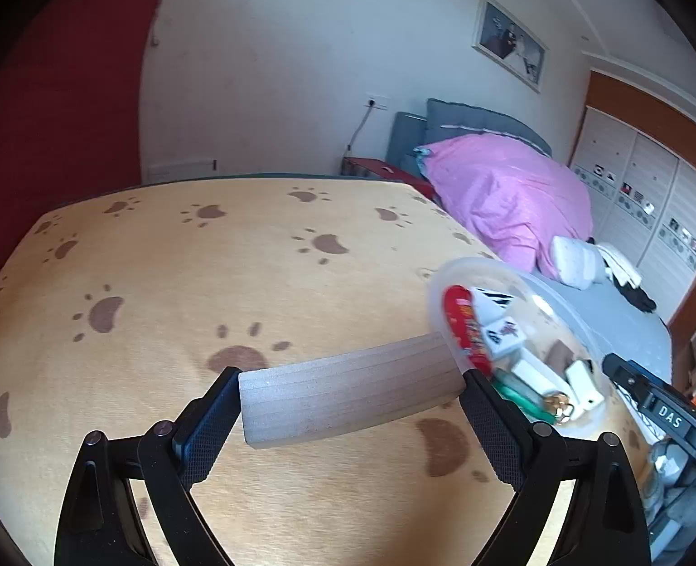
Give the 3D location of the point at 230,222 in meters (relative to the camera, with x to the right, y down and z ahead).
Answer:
(-0.142, -0.074, 0.312)

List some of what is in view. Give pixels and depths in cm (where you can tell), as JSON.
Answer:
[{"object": "wooden block", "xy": [347, 392], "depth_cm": 10.1}, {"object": "clear bowl", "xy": [442, 274]}, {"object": "worktop", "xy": [261, 265], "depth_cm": 26.0}]

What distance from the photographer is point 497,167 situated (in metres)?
1.144

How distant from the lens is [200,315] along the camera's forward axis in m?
0.198

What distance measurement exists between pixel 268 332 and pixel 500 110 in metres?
2.619

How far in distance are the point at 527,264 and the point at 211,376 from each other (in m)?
1.240

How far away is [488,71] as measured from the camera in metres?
1.530

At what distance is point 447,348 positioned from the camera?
114 mm

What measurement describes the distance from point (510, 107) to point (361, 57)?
1.505 m

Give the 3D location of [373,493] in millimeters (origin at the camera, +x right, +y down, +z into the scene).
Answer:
(14, 117, 124)

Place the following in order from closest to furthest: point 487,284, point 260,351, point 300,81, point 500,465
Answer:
point 500,465 → point 260,351 → point 487,284 → point 300,81

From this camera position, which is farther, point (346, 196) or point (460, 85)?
point (460, 85)

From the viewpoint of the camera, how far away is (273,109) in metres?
1.287

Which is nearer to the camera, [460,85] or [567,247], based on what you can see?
[567,247]

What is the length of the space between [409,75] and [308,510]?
6.600 feet

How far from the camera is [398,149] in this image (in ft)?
5.417

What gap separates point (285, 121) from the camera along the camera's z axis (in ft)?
4.463

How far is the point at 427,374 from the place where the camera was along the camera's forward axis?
0.349ft
